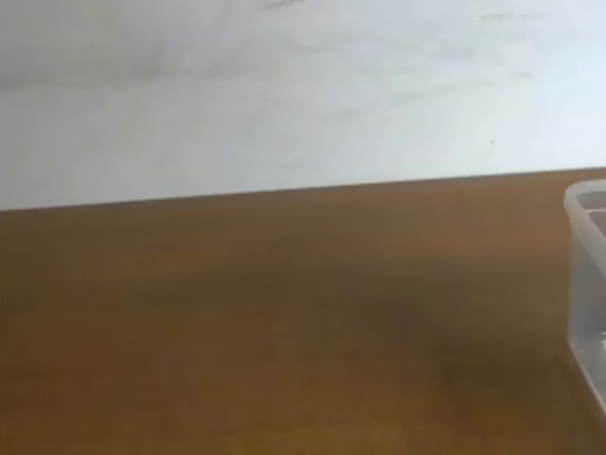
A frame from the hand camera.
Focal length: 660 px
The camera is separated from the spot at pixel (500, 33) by 56.2 centimeters.
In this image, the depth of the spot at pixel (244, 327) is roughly 42.7 centimeters.
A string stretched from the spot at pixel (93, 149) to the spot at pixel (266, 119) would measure 16.4 centimeters.
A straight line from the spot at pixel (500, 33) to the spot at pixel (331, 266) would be 25.8 centimeters long.
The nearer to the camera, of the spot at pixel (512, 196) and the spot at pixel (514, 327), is the spot at pixel (514, 327).
